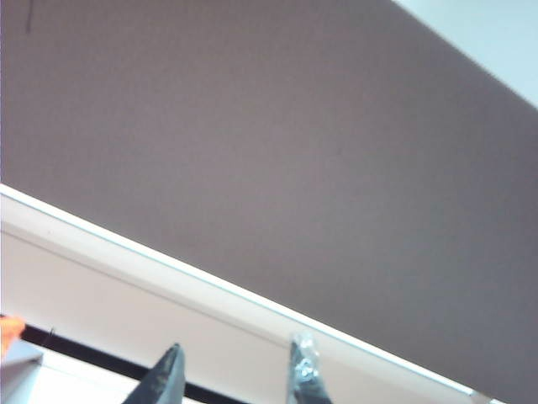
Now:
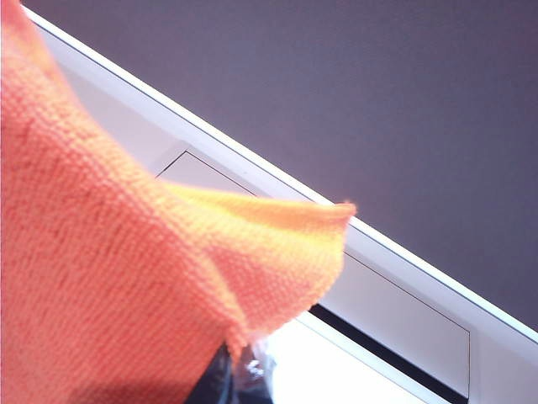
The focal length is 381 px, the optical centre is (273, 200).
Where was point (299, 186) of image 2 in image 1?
[123, 241]
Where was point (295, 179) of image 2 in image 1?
[117, 234]
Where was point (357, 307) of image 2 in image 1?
[192, 357]
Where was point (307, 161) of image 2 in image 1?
[125, 214]
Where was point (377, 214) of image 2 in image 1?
[205, 258]
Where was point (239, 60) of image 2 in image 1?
[29, 117]
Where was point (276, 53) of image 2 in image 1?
[70, 109]
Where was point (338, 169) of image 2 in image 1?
[159, 219]
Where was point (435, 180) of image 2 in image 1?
[249, 220]
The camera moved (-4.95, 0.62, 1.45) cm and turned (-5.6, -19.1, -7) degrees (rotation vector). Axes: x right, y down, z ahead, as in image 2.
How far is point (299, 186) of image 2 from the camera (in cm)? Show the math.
In image 1: (123, 241)
Lens distortion: small
Corrected for the turn = (123, 241) rotated by (5.6, 19.1, 7) degrees = (256, 192)
Shift in x = 256 - 299 = -43 px
Pixels from centre = 256 - 273 = -17 px
Depth = (focal length · move right - pixels from centre · move ahead) / shift = (381 · (-4.95) - (-17) · 1.45) / (-43) = (-1885.95 - (-24.65)) / (-43) = -1861.3 / (-43) = 43.3 cm
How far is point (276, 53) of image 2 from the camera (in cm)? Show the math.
In image 1: (70, 109)
Lens distortion: small
Corrected for the turn = (70, 109) rotated by (5.6, 19.1, 7) degrees = (223, 65)
Shift in x = 223 - 276 = -53 px
Pixels from centre = 223 - 273 = -50 px
Depth = (focal length · move right - pixels from centre · move ahead) / shift = (381 · (-4.95) - (-50) · 1.45) / (-53) = (-1885.95 - (-72.5)) / (-53) = -1813.45 / (-53) = 34.2 cm
